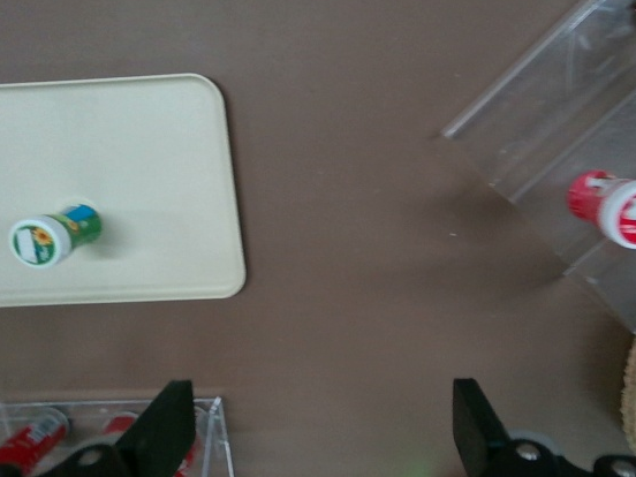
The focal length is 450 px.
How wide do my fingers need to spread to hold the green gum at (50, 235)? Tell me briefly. 2.0 inches, roughly.
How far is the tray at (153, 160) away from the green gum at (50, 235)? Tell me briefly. The distance is about 5.2 inches.
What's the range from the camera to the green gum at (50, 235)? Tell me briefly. 18.0 inches from the camera.
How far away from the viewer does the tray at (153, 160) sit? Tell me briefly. 20.3 inches from the camera.
